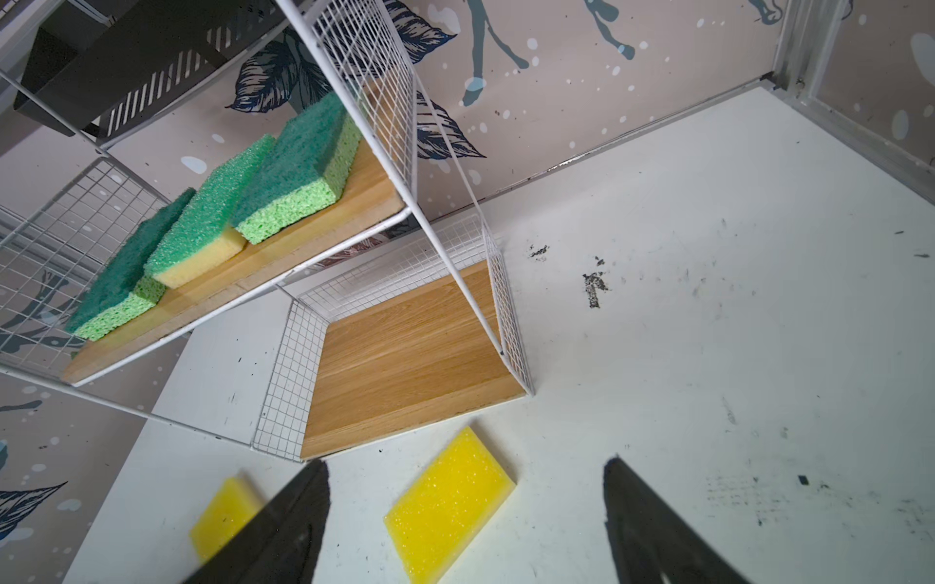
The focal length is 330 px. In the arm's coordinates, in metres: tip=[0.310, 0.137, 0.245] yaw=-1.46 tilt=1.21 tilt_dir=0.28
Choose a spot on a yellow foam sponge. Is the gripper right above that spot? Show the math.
Yellow foam sponge: pixel (433, 521)
Where the gripper would land: (582, 543)
Gap right in the image ≈ -0.123 m
Gap up in the image ≈ 0.018 m
Image right, in the arm's axes = (cos(yaw), sin(yaw)) = (cos(-1.46), sin(-1.46)) = (0.111, -0.994)
Image up, in the arm's axes = (-sin(yaw), cos(yaw)) = (0.994, 0.111)
Move = gap right × image right + gap up × image up = -0.123 × (0.111, -0.994) + 0.018 × (0.994, 0.111) = (0.004, 0.124) m
New position = tip + move = (0.310, 0.137) + (0.004, 0.124) = (0.314, 0.261) m
Distance to move = √(0.004² + 0.124²) = 0.124 m
Lined up (within 0.02 m)? 0.124 ≥ 0.02, so no
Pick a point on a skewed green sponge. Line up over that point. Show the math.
Skewed green sponge: pixel (124, 293)
Where the gripper would land: (582, 543)
Gap right in the image ≈ -0.229 m
Gap up in the image ≈ 0.116 m
Image right, in the arm's axes = (cos(yaw), sin(yaw)) = (cos(-1.46), sin(-1.46)) = (0.111, -0.994)
Image up, in the arm's axes = (-sin(yaw), cos(yaw)) = (0.994, 0.111)
Move = gap right × image right + gap up × image up = -0.229 × (0.111, -0.994) + 0.116 × (0.994, 0.111) = (0.090, 0.241) m
New position = tip + move = (0.310, 0.137) + (0.090, 0.241) = (0.400, 0.378) m
Distance to move = √(0.090² + 0.241²) = 0.257 m
Lined up before moving (within 0.02 m)? 0.257 ≥ 0.02, so no
